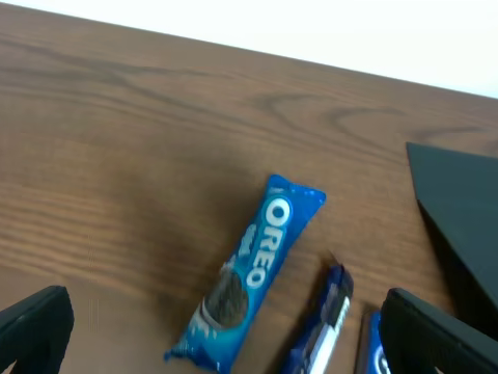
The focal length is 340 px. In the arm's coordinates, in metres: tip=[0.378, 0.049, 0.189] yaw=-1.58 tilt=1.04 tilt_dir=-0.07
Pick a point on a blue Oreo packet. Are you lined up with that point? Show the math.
Blue Oreo packet: pixel (211, 342)
Where the gripper would land if it went straight down: (194, 366)
Gap right in the picture ≈ 0.010 m
Gap up in the picture ≈ 0.014 m
Picture right, in the arm's axes = (cos(yaw), sin(yaw)) = (cos(-1.58), sin(-1.58)) = (-0.009, -1.000)
Picture up, in the arm's axes = (-sin(yaw), cos(yaw)) = (1.000, -0.009)
Move = gap right × picture right + gap up × picture up = 0.010 × (-0.009, -1.000) + 0.014 × (1.000, -0.009) = (0.014, -0.010) m
Goal = tip + move = (0.378, 0.049) + (0.014, -0.010) = (0.392, 0.039) m
Length of the move = √(0.014² + (-0.010)²) = 0.017 m
Lined up (within 0.02 m)? 0.017 < 0.02, so yes
